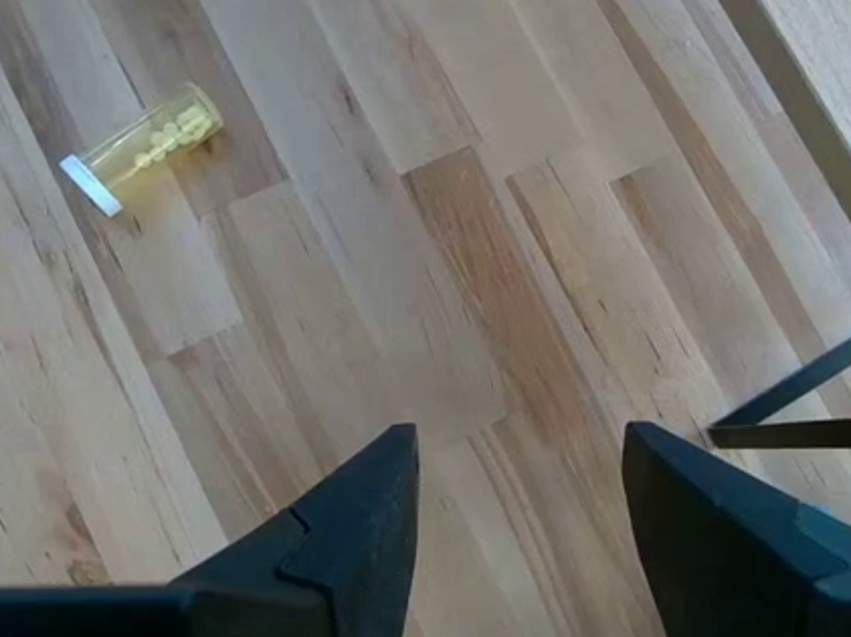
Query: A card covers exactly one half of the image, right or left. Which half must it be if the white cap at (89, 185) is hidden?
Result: Left.
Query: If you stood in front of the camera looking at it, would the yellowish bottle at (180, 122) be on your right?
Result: Yes.
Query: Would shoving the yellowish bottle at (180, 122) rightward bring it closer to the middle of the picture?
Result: Yes.
